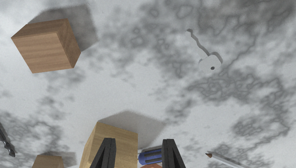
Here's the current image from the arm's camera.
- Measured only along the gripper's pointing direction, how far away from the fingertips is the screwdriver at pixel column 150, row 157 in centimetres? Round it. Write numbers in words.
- Seven centimetres.
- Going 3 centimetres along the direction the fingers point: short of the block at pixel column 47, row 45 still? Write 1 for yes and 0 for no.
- 1
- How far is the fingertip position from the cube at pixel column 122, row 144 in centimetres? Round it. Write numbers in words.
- Twelve centimetres.
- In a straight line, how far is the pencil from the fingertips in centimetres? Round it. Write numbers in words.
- Twenty-two centimetres.
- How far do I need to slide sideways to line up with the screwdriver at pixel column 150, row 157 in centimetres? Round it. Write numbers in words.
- Right one centimetre.
